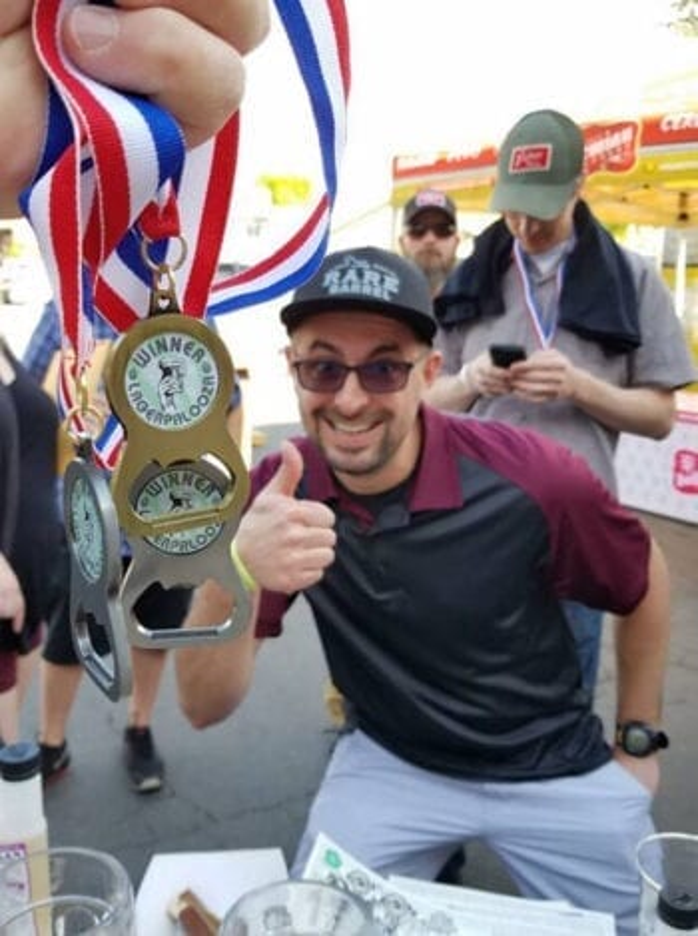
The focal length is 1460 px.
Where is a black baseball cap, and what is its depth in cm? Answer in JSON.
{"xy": [365, 290], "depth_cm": 190.0}
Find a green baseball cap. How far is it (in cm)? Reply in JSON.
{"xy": [539, 164], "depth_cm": 236.3}
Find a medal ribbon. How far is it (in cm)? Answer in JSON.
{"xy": [533, 304], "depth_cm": 237.6}
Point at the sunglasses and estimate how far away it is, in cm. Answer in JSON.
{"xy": [365, 374], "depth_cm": 191.9}
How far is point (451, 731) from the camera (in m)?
1.919
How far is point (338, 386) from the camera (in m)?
1.932
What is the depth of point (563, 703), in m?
1.962
